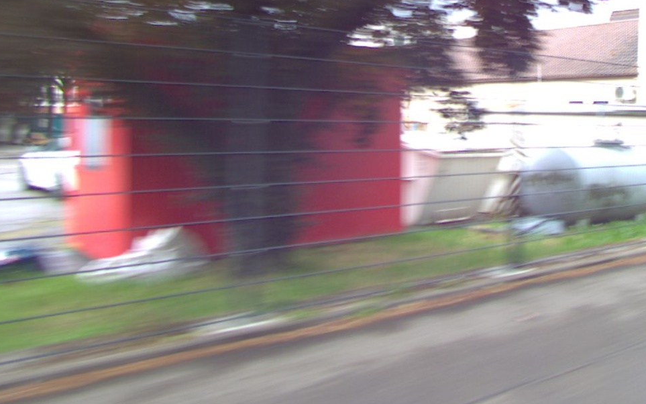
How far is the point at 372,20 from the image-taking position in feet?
23.2

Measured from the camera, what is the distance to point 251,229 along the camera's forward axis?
676 cm

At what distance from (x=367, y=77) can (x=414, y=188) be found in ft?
14.7

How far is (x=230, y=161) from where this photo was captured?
647cm

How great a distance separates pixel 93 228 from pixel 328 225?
287cm

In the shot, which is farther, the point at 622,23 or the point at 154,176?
the point at 622,23

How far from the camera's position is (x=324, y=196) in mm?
9215

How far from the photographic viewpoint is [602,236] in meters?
8.77

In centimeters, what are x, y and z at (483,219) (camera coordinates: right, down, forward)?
(264, 30, 1082)

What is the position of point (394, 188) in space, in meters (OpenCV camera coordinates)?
(1.05, -0.18, 9.79)

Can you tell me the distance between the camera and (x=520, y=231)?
31.5 feet

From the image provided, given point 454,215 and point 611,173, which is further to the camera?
point 454,215

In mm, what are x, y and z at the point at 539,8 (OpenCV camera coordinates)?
(2878, -2473, 8379)

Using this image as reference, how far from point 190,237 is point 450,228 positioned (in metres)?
3.91

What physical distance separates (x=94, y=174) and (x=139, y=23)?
7.88 ft

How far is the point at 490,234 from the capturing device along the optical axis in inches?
377

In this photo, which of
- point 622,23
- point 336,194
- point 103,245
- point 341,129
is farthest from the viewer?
point 622,23

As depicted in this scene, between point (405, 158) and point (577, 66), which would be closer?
point (405, 158)

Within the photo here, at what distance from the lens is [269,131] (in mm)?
6201

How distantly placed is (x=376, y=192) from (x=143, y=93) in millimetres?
4021

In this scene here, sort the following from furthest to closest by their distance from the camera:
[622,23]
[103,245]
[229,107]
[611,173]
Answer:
[622,23] → [611,173] → [103,245] → [229,107]

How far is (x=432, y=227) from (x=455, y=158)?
1.91 m

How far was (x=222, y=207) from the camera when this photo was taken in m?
6.66
